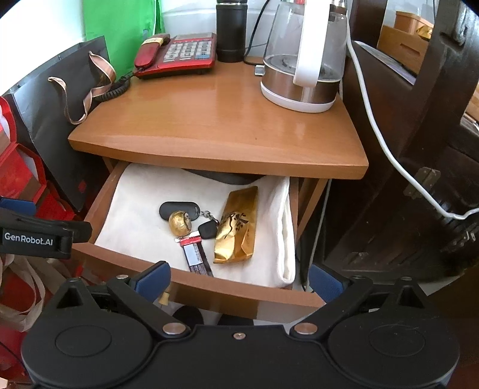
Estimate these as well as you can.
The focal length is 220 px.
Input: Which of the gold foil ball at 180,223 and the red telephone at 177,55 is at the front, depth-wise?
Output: gold foil ball
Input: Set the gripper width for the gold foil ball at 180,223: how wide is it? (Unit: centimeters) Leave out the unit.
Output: 3.5
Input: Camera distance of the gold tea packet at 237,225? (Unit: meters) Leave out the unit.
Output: 0.337
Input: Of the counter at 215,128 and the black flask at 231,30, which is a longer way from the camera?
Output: black flask
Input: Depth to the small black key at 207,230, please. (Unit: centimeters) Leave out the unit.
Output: 35.7
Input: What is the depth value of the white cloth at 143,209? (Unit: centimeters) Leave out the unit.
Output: 35.7
